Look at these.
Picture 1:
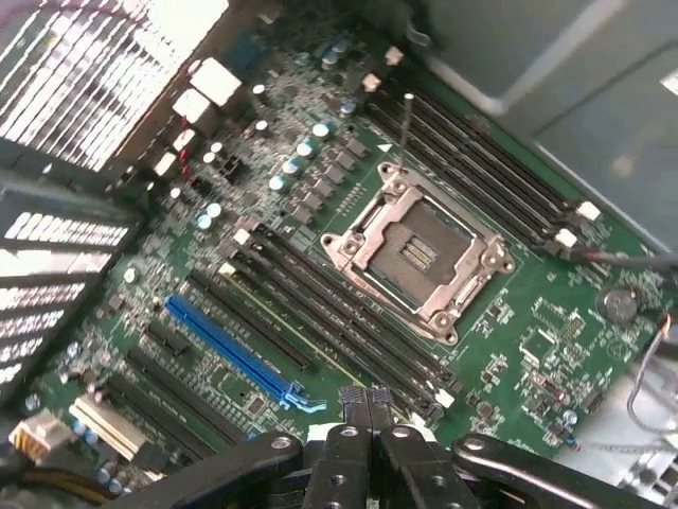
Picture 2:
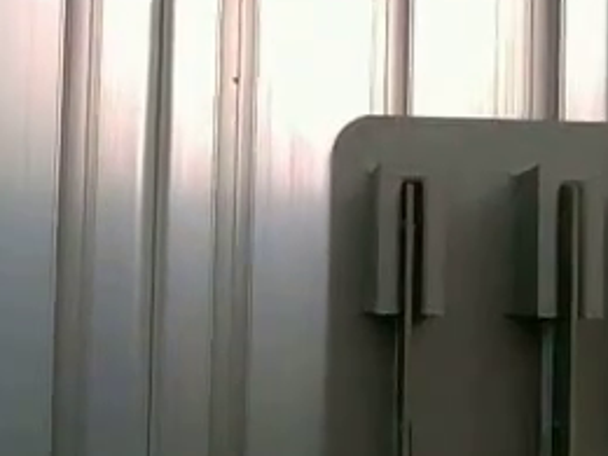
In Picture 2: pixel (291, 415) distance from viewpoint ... 23.1 cm
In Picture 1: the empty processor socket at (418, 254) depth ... 25.3 cm
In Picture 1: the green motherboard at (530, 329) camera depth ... 25.3 cm
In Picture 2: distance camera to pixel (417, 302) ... 21.0 cm
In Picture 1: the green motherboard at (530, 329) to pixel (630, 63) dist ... 15.2 cm
